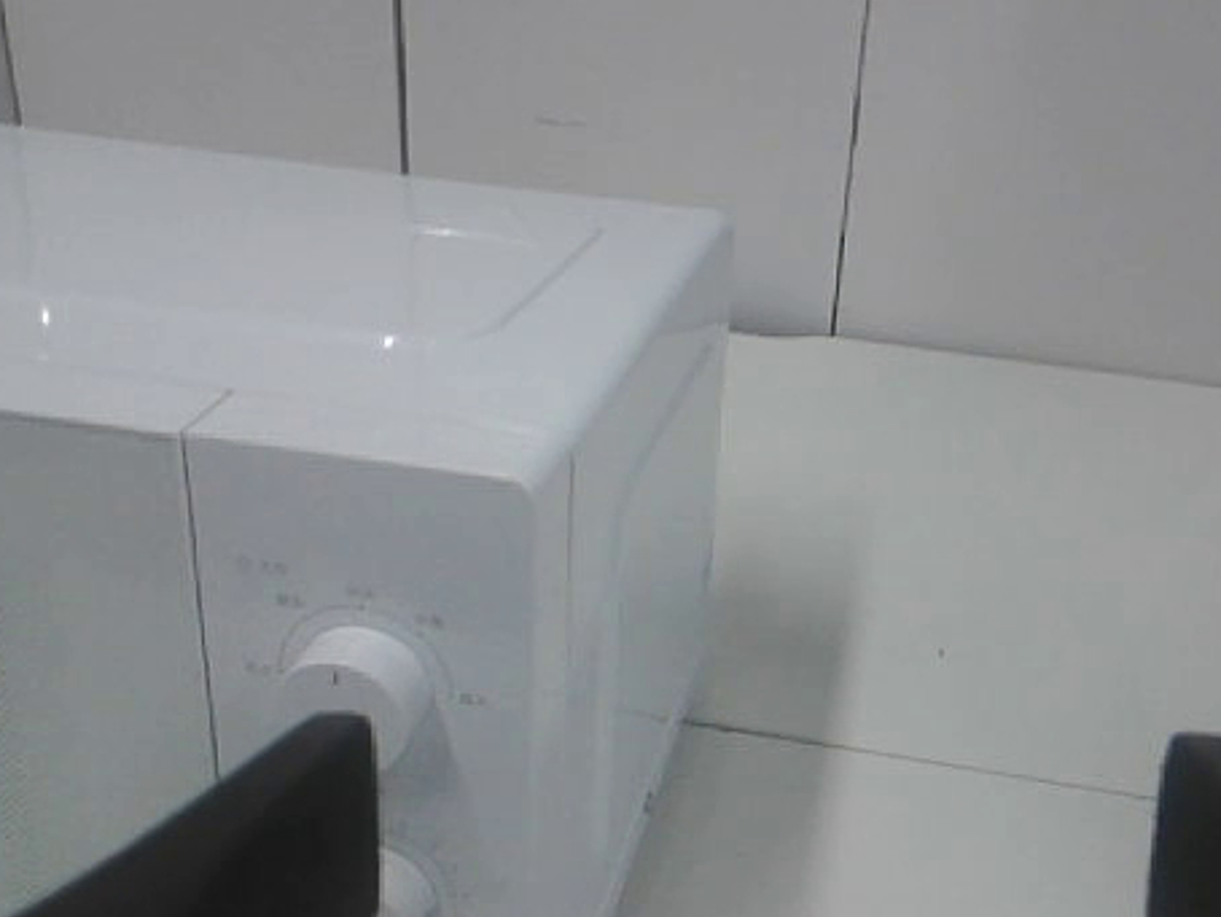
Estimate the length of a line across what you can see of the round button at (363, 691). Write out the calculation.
True span ≈ 3.5 cm
Edges: (296, 661), (421, 717)
Span in the image = √((421 - 296)² + (717 - 661)²) = 137 px
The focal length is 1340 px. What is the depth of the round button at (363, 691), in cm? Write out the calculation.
Distance from the camera = focal length · true span / span in the image = 1340 · 3.5 / 137 = 34.2 cm
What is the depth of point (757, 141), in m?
1.019
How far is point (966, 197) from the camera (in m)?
1.029
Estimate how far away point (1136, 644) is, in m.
0.747
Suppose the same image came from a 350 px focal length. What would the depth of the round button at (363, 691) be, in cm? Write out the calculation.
Distance from the camera = focal length · true span / span in the image = 350 · 3.5 / 137 = 8.9 cm
